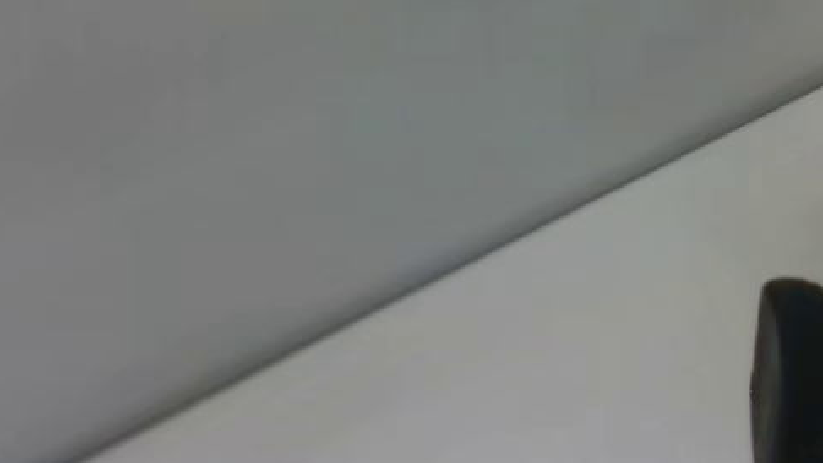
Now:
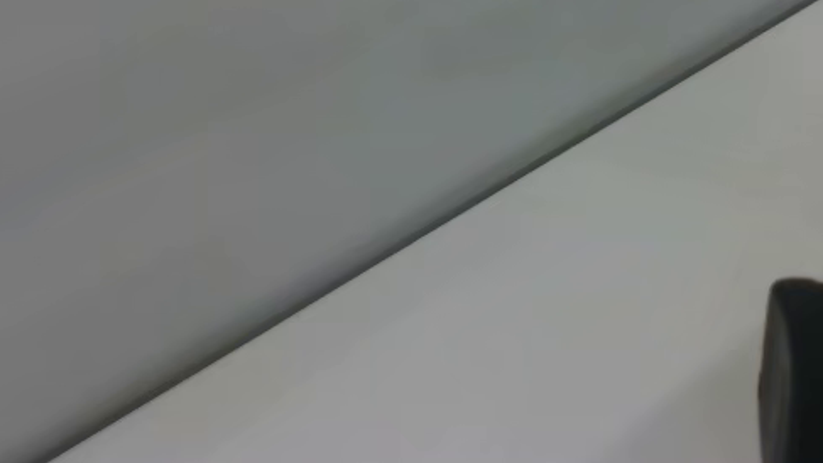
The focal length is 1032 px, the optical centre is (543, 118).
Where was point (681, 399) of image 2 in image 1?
[666, 398]
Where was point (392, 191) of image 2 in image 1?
[452, 223]
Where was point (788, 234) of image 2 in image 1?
[767, 277]
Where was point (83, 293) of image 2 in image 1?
[217, 275]
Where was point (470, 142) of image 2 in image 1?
[515, 189]
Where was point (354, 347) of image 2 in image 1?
[413, 341]
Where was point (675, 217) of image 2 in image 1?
[676, 258]
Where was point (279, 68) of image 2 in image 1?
[369, 113]
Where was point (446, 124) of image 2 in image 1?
[495, 171]
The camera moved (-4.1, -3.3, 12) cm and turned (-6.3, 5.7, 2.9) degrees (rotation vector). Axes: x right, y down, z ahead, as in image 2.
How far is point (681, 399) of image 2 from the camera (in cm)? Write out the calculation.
Same point in image 1: (666, 398)
Lens distortion: small
Without the rotation = (666, 398) rotated by (6.3, -5.7, -2.9) degrees = (572, 274)
Shift in y = 274 - 399 = -125 px
Pixels from centre = 274 - 118 = 156 px
Depth = (focal length × move down - pixels from centre × move ahead) / shift = (1032 × (-3.3) - 156 × 12) / (-125) = (-3405.6 - 1872) / (-125) = -5277.6 / (-125) = 42.2 cm
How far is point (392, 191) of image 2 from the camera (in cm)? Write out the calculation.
Same point in image 1: (452, 223)
Lens distortion: small
Without the rotation = (452, 223) rotated by (6.3, -5.7, -2.9) degrees = (351, 117)
Shift in y = 117 - 191 = -74 px
Pixels from centre = 117 - 118 = -1 px
Depth = (focal length × move down - pixels from centre × move ahead) / shift = (1032 × (-3.3) - (-1) × 12) / (-74) = (-3405.6 - (-12)) / (-74) = -3393.6 / (-74) = 45.9 cm
